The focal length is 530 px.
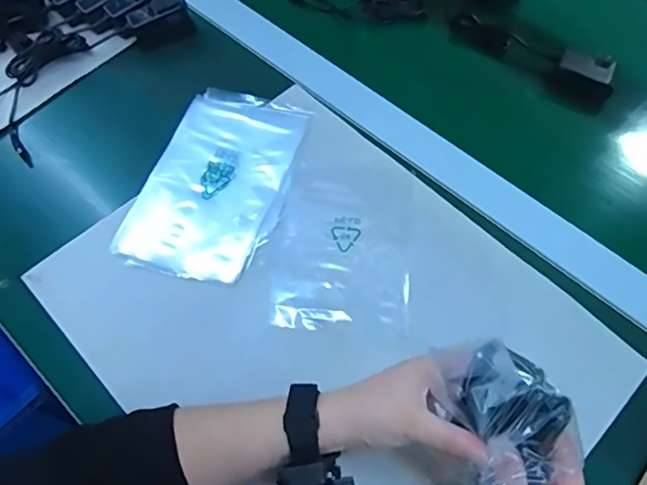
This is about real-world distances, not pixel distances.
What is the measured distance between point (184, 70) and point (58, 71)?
143mm

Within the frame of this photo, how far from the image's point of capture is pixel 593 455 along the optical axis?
1.398 feet

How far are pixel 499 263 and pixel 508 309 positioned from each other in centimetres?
4.9

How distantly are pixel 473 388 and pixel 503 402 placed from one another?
2.0 centimetres

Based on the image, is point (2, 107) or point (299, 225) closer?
point (299, 225)

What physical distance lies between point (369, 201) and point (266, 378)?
0.208m

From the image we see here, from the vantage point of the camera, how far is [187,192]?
564 millimetres

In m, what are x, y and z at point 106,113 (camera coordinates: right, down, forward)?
(-0.263, -0.157, 0.660)

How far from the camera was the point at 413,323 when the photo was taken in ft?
1.623

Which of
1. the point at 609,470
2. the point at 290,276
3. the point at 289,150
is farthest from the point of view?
the point at 289,150

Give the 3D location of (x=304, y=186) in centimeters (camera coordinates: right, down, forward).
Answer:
(-1.9, -5.9, 56.7)

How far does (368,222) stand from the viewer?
0.543 m

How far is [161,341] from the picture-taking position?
0.479 metres

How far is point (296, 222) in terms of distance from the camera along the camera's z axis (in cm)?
54.4

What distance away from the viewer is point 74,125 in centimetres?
64.8

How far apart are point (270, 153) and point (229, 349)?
0.725 feet

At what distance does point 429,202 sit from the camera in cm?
55.6

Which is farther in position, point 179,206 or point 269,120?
point 269,120

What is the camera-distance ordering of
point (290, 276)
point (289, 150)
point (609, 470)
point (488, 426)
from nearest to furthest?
point (488, 426)
point (609, 470)
point (290, 276)
point (289, 150)

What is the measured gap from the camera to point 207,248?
0.531 meters

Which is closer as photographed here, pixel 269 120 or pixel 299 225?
pixel 299 225

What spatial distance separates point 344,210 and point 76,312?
27.0 cm

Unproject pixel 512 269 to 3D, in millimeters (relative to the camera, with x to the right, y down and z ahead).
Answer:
(188, 27, 520)
